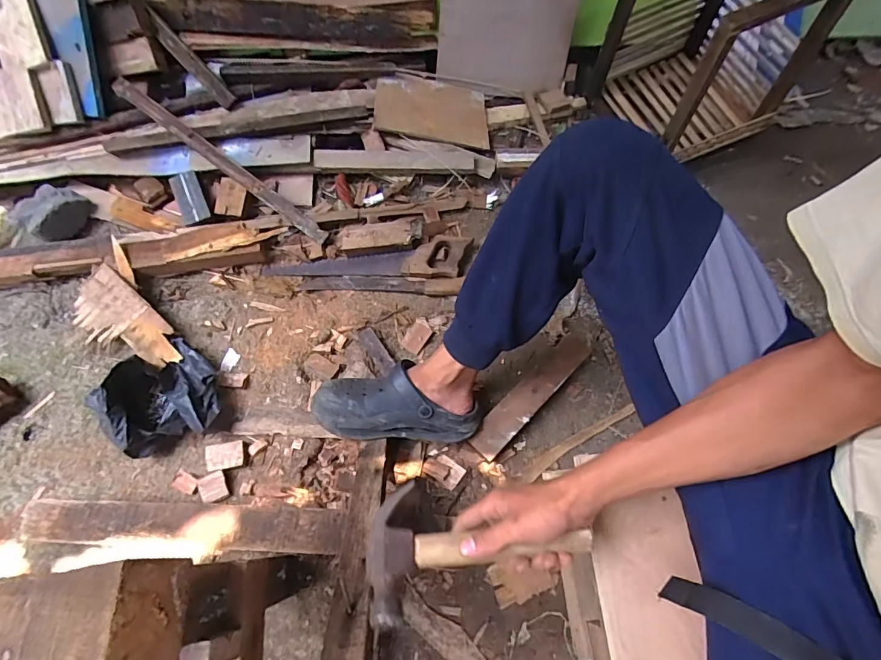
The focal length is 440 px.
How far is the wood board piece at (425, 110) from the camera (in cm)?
101.8
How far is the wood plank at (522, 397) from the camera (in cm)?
79.1
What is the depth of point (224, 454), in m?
0.714
